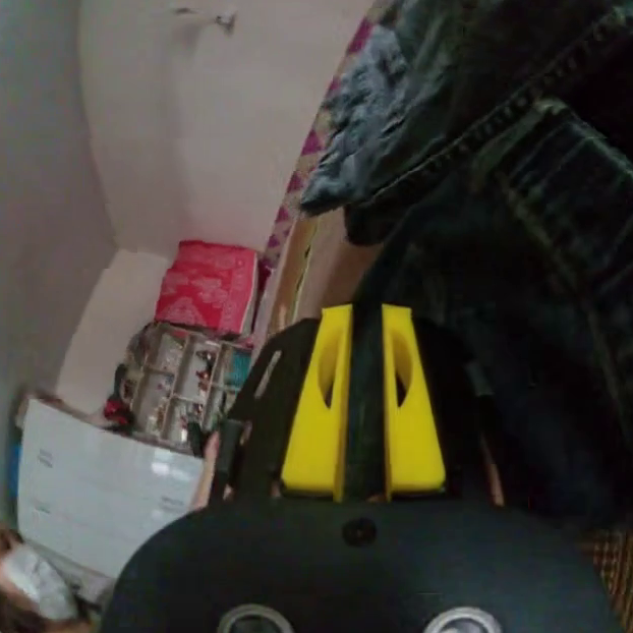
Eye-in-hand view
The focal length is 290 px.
Is point (215, 248) farther from the camera than point (264, 171), or is it the other way around?
Answer:
Point (215, 248).
Depth comparison between point (287, 69) and point (213, 100): which is farther?
Answer:
Point (213, 100).
Work out how far point (159, 220) is from the camera's viewpoint.
Answer:
About 318 cm.
